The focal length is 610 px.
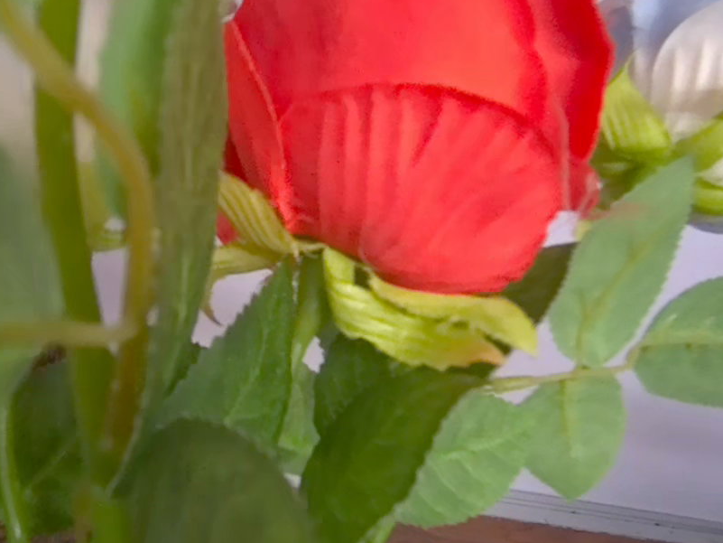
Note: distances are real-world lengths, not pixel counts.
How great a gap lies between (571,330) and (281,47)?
0.353 feet

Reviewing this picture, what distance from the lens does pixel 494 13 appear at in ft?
0.34

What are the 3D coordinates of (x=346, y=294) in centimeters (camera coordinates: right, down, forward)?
(-0.4, 0.5, 11.9)

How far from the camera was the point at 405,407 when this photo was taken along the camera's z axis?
0.406ft

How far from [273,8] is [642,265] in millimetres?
109

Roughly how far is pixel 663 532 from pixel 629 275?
28.12 inches

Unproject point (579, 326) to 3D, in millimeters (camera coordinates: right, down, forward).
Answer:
(52, 14, 173)

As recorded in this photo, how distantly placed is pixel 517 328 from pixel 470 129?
0.04m

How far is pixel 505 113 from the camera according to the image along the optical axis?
0.353 feet

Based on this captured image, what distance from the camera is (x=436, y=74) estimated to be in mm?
102

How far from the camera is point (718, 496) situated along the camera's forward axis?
80.2 centimetres

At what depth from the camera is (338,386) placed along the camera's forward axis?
0.13 metres

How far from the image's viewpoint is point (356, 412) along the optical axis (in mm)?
129

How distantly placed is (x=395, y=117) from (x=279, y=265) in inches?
1.40

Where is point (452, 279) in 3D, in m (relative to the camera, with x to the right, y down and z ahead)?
(0.015, 0.002, 0.121)

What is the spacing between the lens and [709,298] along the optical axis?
197 millimetres

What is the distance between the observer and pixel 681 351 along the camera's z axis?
0.20 metres

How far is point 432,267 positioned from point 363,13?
44 mm
